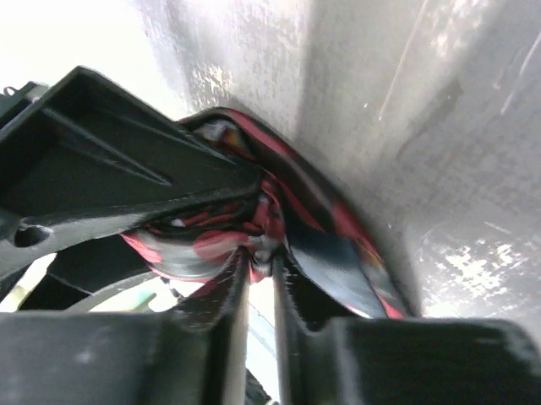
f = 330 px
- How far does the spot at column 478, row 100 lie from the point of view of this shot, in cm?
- About 6.4 cm.
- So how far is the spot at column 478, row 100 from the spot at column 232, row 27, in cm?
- About 7.6 cm apart.
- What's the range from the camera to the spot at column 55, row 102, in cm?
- Approximately 11.5 cm.
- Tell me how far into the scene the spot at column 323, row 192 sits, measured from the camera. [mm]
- It's about 113 mm away.
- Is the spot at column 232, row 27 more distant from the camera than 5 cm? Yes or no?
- yes
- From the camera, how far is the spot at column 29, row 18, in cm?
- Estimated at 31.3 cm.
